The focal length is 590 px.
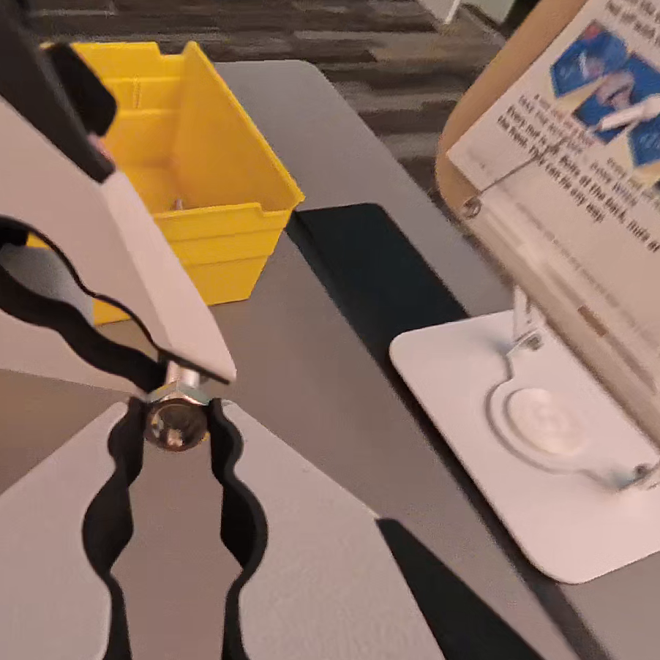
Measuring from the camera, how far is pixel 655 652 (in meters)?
0.400

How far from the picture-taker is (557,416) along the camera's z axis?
50.7cm

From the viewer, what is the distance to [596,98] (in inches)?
15.53

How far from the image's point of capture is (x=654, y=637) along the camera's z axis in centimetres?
40.8

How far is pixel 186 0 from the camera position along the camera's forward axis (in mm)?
2772

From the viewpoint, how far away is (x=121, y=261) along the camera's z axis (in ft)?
0.473
